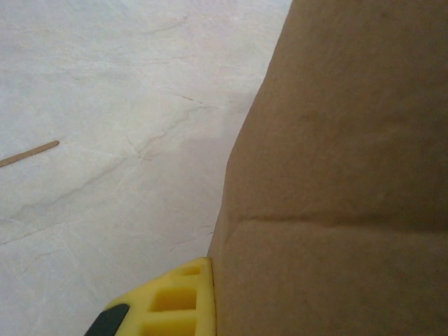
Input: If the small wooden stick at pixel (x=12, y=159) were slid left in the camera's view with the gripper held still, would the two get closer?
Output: no
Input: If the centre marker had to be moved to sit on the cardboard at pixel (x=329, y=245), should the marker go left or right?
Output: right
